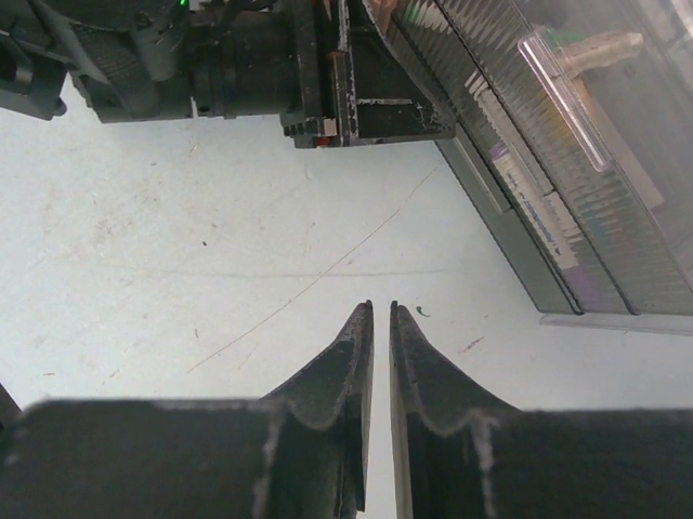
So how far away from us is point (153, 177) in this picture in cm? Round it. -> 34 cm.
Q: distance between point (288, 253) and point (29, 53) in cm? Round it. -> 18 cm.
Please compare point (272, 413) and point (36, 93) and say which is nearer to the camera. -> Point (272, 413).
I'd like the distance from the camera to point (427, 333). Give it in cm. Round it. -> 35 cm.
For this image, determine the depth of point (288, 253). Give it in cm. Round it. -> 34 cm.
